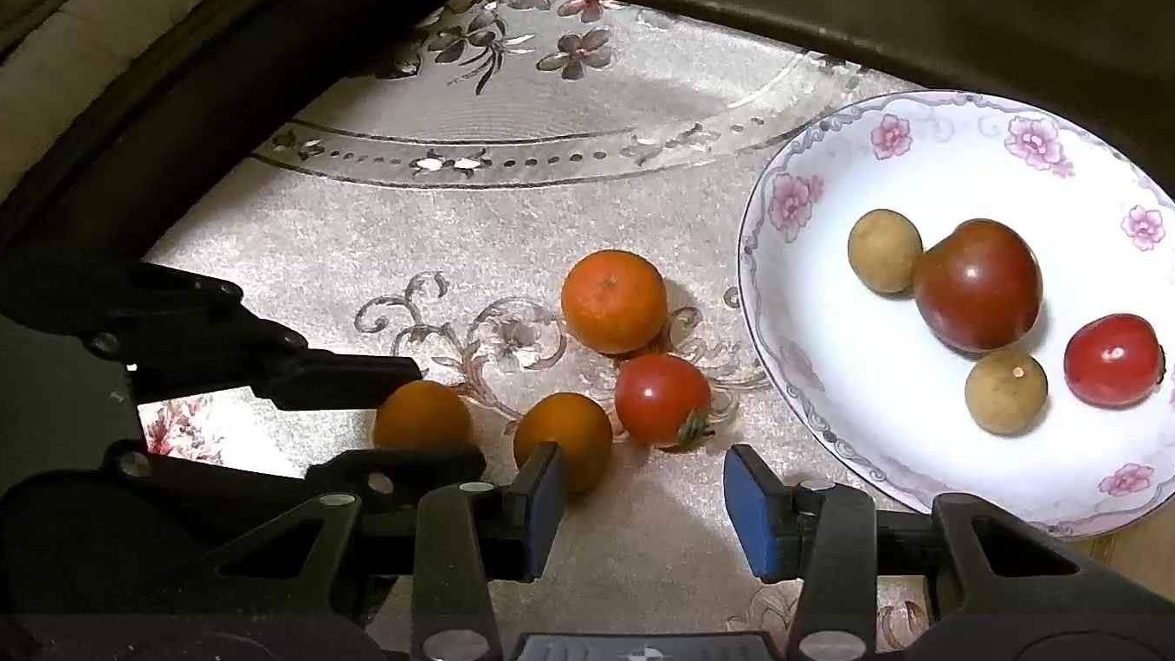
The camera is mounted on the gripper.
Which side of the small orange fruit at (x=613, y=300), left or right from the camera's view, can a gripper come in from sideways with no risk of bumping the red tomato at (x=1113, y=359)? left
Suppose I flip the picture like a mirror. Where does the red tomato at (x=1113, y=359) land relative to the small orange fruit at (x=613, y=300): left or right? left
